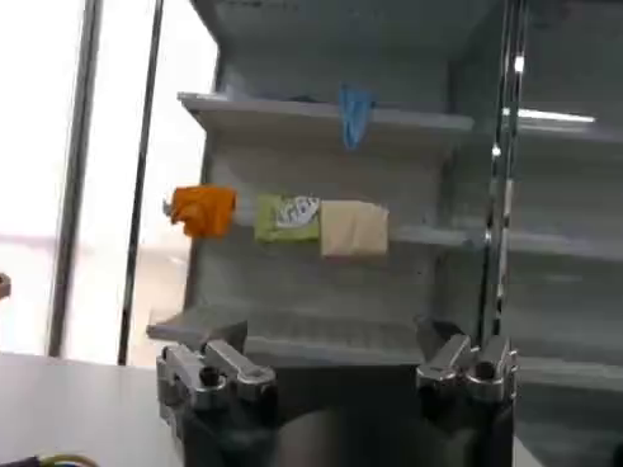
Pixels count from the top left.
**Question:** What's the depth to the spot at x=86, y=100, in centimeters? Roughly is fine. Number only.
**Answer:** 193

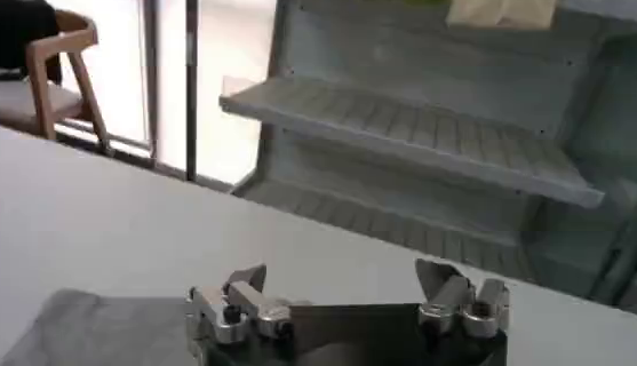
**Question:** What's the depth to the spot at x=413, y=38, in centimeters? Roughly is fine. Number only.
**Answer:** 110

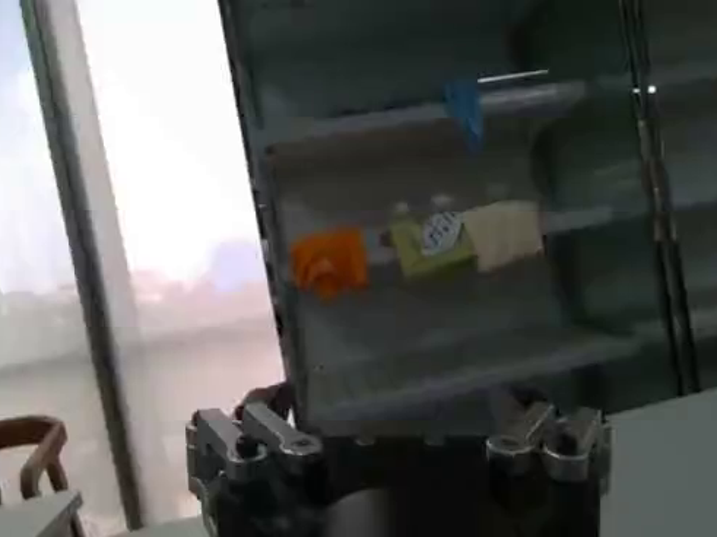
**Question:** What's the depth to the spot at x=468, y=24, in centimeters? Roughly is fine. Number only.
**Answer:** 157

